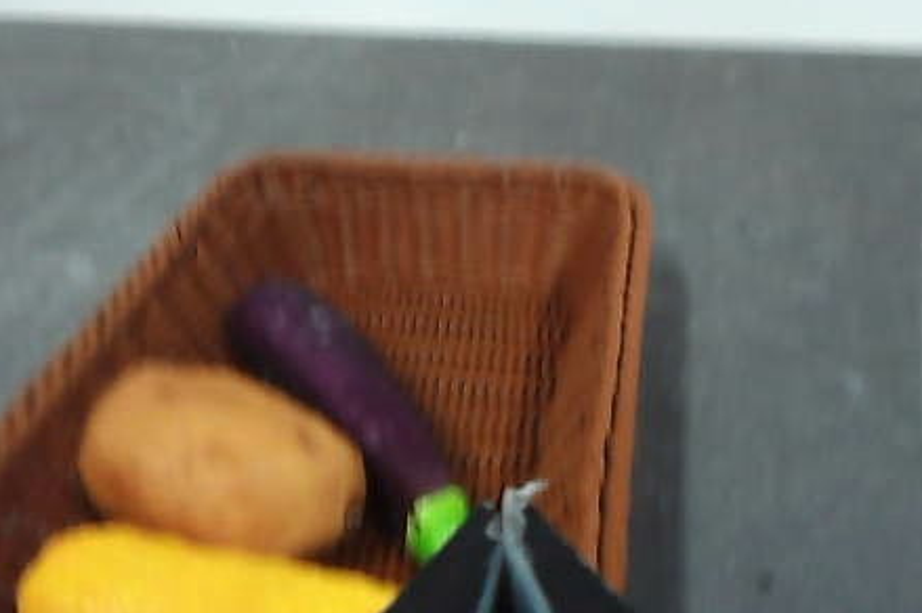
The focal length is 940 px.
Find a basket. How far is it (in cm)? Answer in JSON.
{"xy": [542, 259], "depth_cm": 43.4}
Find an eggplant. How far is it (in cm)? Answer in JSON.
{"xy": [345, 393], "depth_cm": 32.1}
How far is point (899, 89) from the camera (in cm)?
64.0
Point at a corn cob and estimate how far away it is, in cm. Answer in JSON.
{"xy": [183, 607], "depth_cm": 25.0}
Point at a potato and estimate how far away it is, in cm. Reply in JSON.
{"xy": [219, 456], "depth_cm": 27.5}
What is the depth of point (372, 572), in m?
0.309
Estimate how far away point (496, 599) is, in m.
0.106
